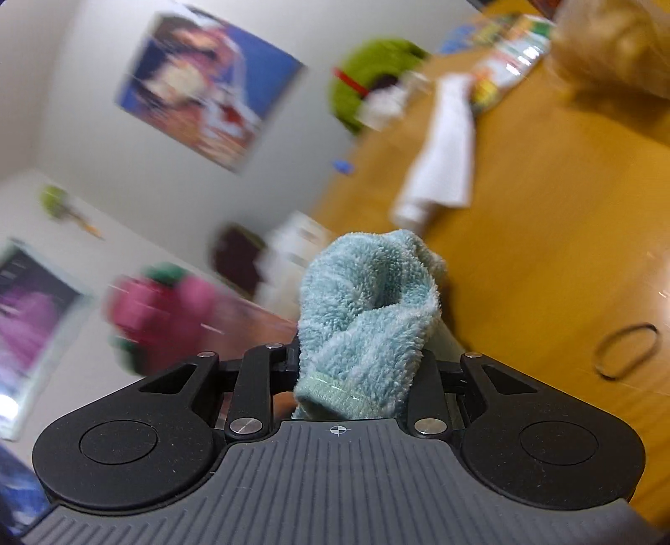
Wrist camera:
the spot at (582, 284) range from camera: 11 cm
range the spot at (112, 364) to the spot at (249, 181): 117 cm
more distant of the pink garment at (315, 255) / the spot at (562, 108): pink garment not found
